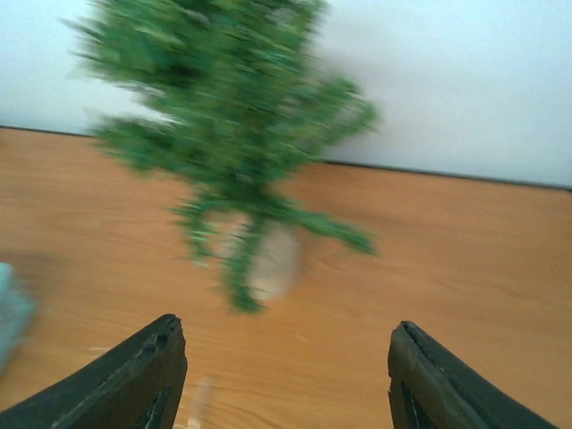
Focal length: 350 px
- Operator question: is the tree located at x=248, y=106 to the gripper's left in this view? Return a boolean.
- True
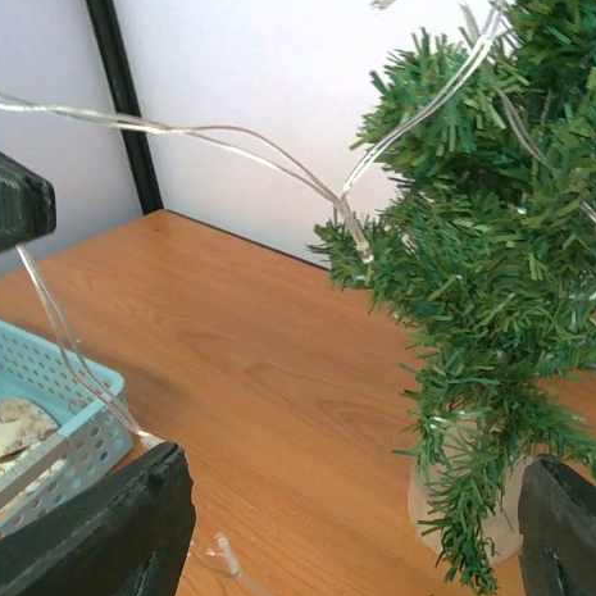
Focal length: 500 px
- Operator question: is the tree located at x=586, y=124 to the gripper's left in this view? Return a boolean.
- False
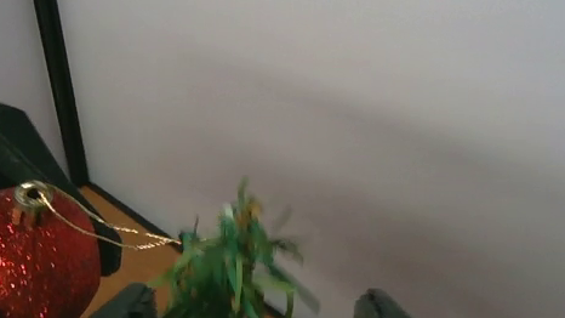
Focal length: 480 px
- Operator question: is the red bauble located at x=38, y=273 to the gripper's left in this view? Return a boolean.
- True
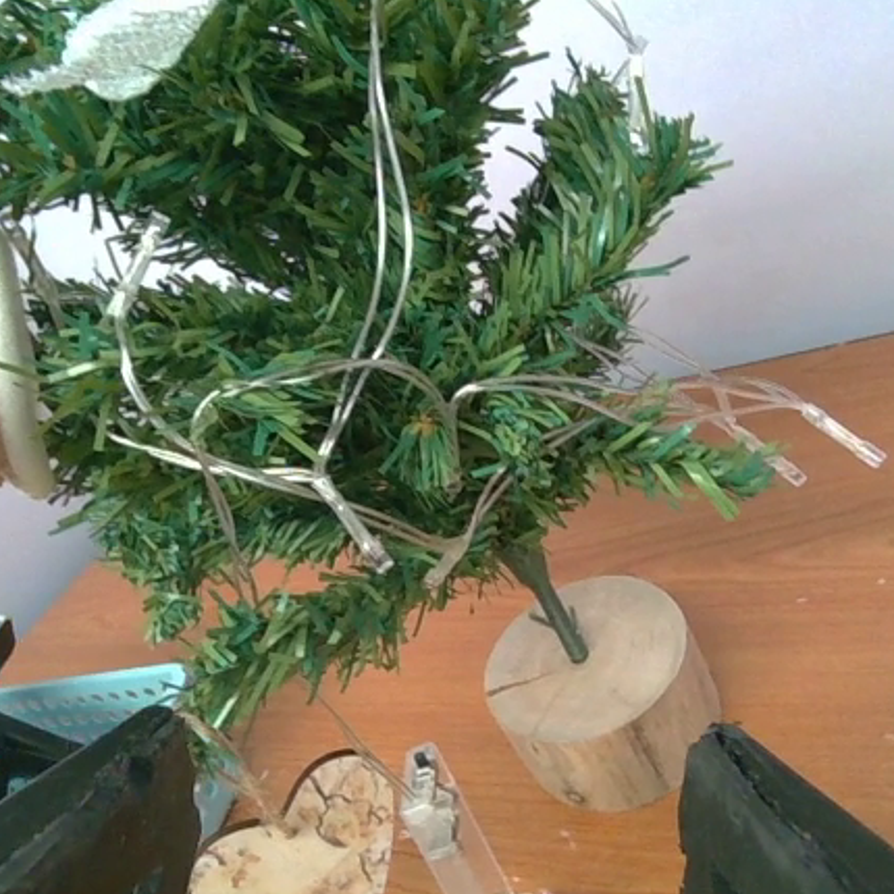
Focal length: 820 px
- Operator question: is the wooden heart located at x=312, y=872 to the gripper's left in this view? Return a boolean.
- True
